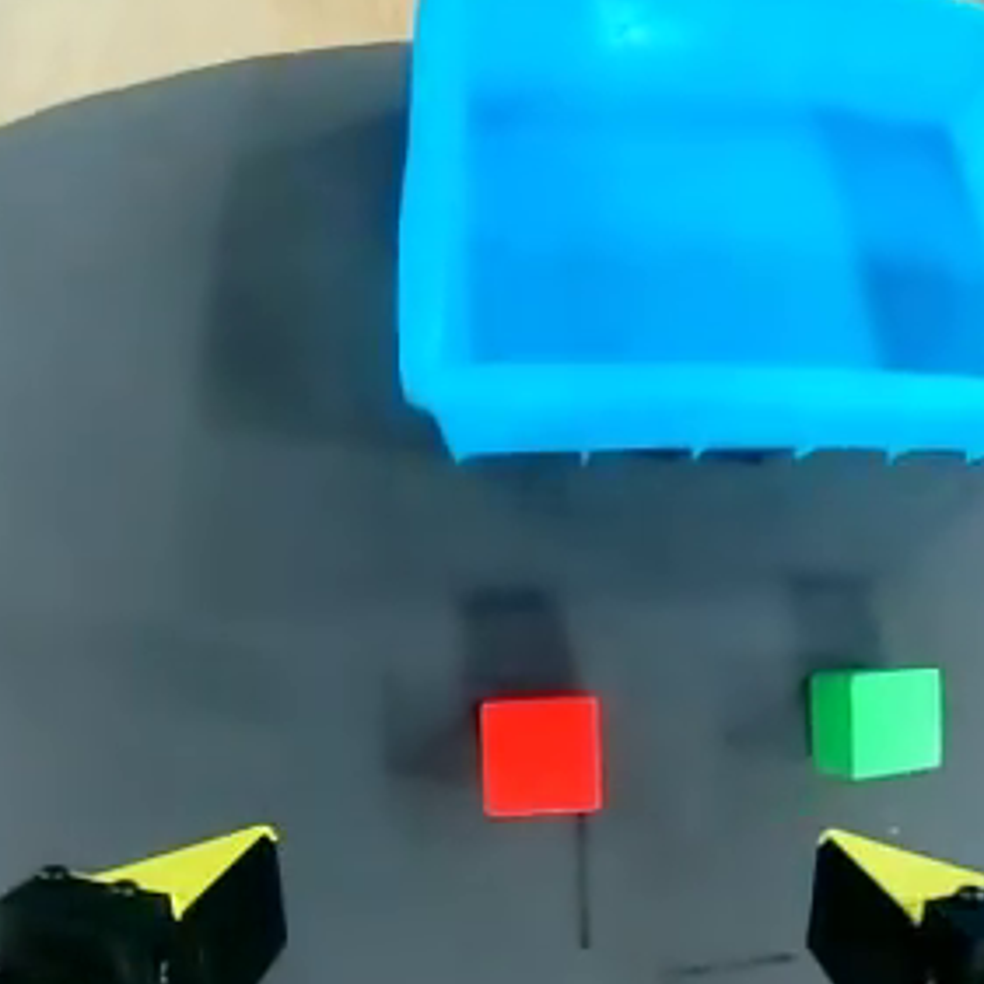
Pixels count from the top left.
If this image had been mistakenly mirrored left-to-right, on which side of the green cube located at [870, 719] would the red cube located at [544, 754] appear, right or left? Right
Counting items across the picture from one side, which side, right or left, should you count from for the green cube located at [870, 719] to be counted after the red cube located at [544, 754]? Left
